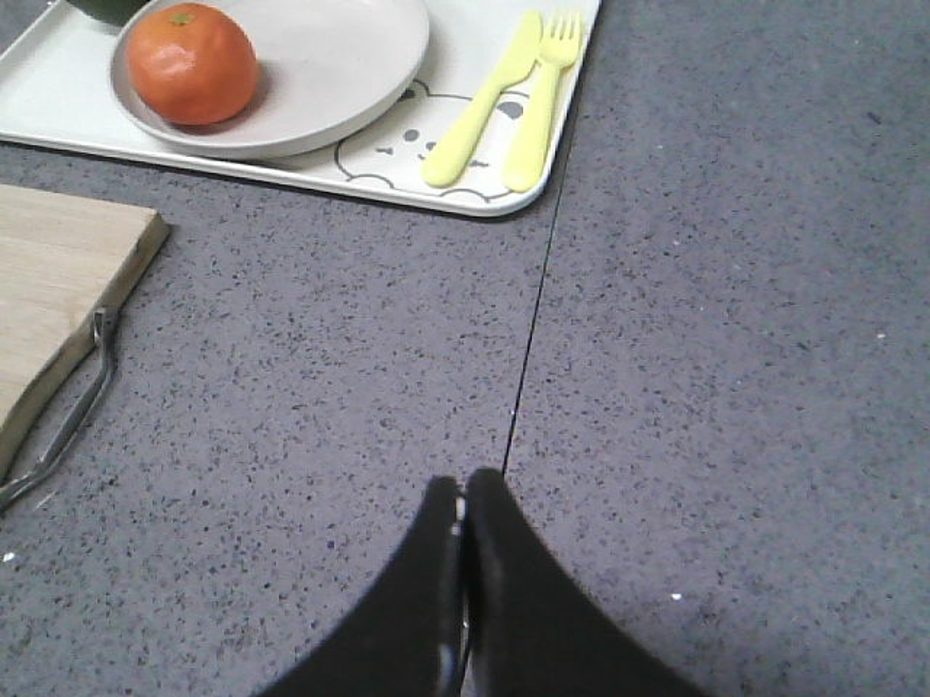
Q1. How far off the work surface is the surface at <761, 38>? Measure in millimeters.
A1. 0mm

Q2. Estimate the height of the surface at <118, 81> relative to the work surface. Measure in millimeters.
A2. 28mm

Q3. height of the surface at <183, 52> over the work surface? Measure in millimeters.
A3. 56mm

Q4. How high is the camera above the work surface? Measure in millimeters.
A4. 284mm

